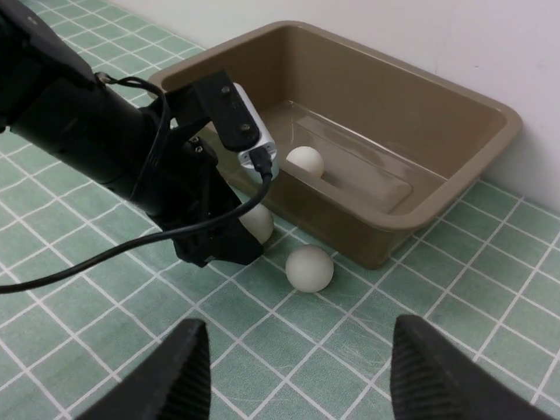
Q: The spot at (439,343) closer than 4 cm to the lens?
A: no
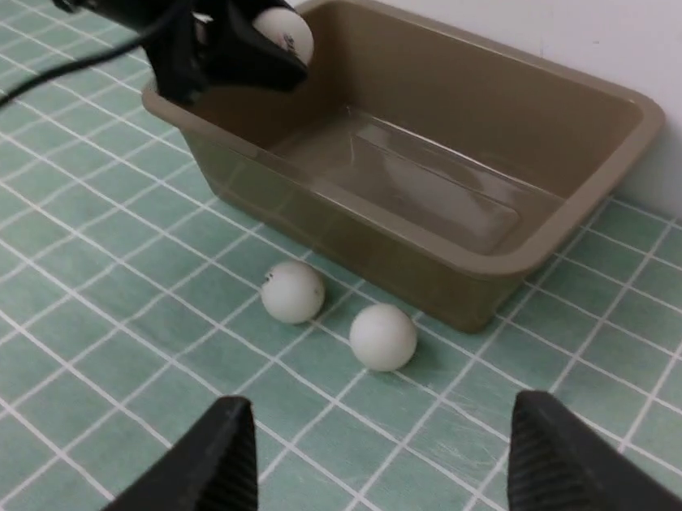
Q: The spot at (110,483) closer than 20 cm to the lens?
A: no
